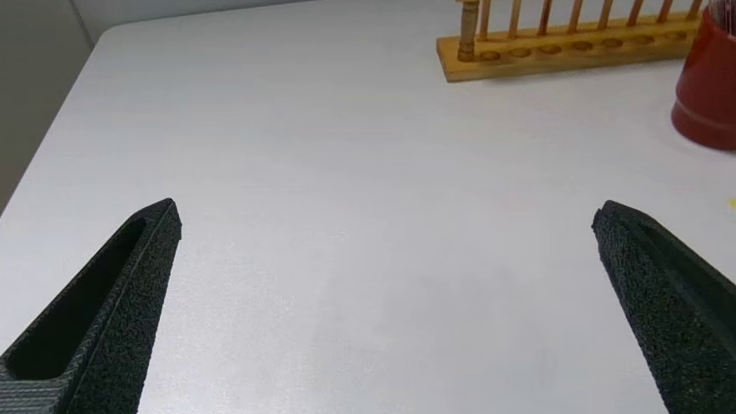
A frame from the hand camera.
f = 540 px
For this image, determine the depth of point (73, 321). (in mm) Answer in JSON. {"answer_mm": 85}
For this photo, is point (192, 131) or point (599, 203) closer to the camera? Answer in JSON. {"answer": "point (599, 203)"}
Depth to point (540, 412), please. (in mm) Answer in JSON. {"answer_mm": 289}
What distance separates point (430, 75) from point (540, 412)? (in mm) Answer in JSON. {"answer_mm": 340}
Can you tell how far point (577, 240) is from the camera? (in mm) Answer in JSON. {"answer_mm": 375}
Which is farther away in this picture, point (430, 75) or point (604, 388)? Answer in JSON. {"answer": "point (430, 75)"}
